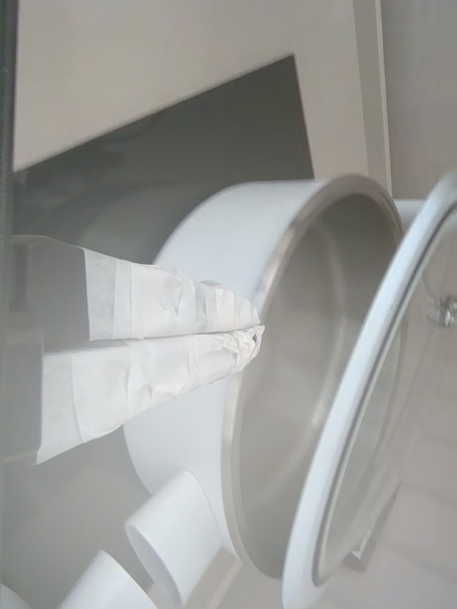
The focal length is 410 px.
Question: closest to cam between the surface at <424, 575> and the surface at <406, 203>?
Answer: surface at <424, 575>

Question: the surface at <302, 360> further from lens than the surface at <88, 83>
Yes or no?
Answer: Yes

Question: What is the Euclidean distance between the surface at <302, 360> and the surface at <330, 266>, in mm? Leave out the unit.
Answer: 107

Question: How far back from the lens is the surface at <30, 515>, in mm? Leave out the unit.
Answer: 256

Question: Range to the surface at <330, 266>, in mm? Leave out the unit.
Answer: 446

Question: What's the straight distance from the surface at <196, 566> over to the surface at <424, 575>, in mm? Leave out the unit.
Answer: 287

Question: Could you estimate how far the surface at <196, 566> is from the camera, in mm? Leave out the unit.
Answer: 247

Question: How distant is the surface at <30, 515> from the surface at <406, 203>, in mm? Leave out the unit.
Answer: 516

